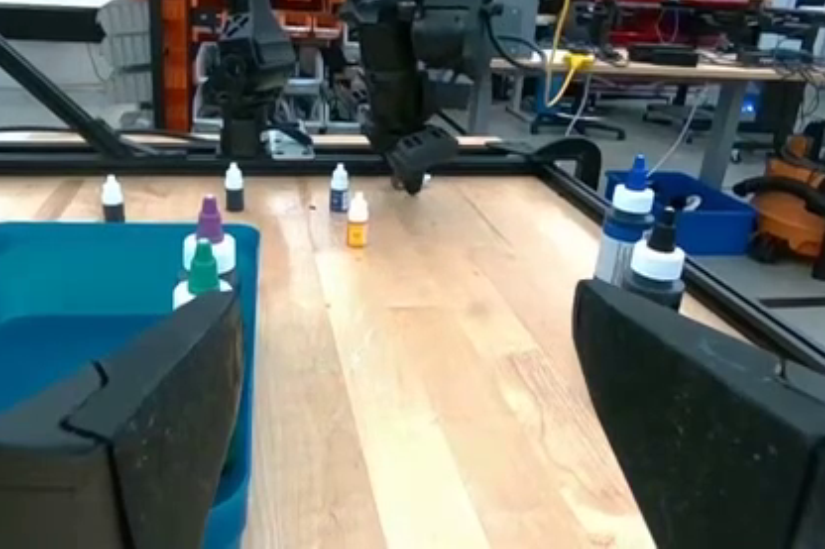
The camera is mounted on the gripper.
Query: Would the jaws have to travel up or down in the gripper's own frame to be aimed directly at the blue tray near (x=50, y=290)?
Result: Down.
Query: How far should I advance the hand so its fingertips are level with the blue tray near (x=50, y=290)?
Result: 29.3 cm.
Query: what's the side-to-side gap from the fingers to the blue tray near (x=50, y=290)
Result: 21.7 cm left.
